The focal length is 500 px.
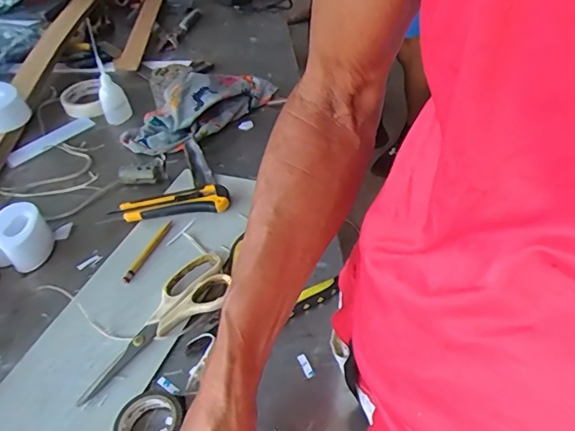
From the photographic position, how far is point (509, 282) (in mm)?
225

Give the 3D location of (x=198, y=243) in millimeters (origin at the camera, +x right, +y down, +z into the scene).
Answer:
(-105, 33, 612)

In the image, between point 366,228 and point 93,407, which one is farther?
point 93,407

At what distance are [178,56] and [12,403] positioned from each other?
730 millimetres

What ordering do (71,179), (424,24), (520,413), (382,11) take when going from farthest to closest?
1. (71,179)
2. (382,11)
3. (424,24)
4. (520,413)

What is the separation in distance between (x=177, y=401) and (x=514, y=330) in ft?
1.045

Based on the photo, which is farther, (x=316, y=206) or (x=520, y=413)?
(x=316, y=206)

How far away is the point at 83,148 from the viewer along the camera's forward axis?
79.0 centimetres

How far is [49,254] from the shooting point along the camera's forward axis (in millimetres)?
628

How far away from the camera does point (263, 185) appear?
0.385 meters

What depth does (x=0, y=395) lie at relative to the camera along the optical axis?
1.631 feet

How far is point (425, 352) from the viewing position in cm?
25.9

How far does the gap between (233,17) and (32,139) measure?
1.845ft

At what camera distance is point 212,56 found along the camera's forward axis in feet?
3.290

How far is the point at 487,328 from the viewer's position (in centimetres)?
23.4

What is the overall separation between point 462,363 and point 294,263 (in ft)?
0.523

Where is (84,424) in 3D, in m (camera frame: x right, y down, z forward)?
(-0.178, 0.184, 0.467)

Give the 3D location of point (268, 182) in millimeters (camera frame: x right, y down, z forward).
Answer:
(-14, -26, 383)

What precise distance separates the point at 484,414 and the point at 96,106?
0.805m

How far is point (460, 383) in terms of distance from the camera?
24.8 centimetres

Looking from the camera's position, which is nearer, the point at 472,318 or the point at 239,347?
the point at 472,318

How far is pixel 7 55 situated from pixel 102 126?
1.077 ft

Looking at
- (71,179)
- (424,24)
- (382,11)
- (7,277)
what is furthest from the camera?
(71,179)
